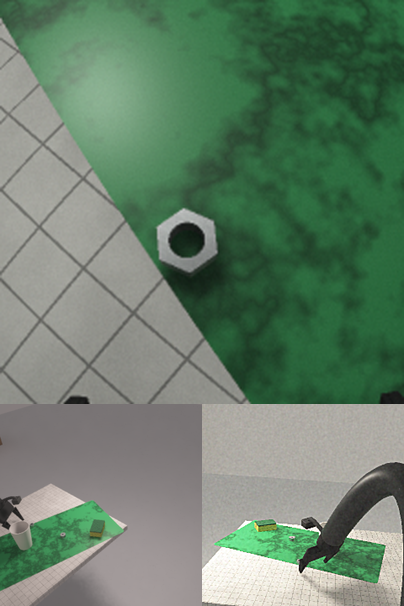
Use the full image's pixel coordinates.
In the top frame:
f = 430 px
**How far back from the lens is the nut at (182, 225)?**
14.7 cm

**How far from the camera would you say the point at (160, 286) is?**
14.8 cm

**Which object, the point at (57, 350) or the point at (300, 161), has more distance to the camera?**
The point at (300, 161)

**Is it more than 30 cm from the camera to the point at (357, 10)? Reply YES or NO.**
NO

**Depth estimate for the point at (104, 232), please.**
15.5 cm

